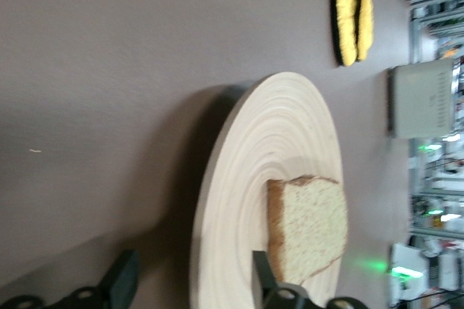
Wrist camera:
Prompt: Fingertips to the plate @ (x=278, y=133): how far?
Response: About 0.182 m.

